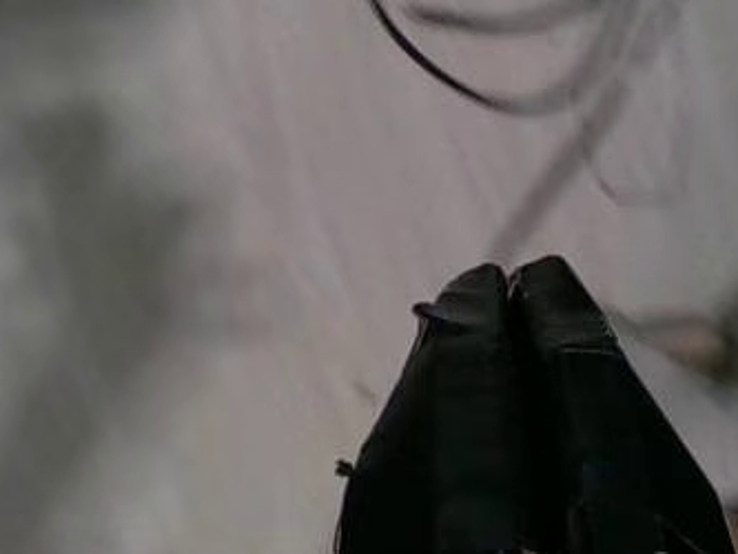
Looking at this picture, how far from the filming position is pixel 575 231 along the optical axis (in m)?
0.64

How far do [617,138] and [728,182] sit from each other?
15.5 cm

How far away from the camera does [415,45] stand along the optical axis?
55.8 centimetres

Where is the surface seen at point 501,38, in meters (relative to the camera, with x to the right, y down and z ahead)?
(0.091, -0.163, 0.598)

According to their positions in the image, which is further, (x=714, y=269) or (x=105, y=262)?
(x=714, y=269)

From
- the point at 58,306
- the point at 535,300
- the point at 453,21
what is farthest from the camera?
the point at 453,21

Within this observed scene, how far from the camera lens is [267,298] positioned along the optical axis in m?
0.50

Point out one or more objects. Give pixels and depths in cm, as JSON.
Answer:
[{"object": "floor", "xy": [32, 331], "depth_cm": 43.2}]

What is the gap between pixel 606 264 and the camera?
669 millimetres

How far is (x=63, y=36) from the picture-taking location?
0.43 meters

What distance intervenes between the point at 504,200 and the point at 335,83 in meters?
0.14

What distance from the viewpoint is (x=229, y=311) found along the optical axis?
19.23 inches

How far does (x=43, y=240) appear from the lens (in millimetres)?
434

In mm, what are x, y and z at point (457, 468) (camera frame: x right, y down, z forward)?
(7, 15, 71)

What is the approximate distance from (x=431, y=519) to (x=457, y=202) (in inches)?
20.02

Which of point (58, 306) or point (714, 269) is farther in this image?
point (714, 269)

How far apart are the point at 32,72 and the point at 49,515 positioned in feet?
0.69

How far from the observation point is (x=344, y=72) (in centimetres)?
53.0
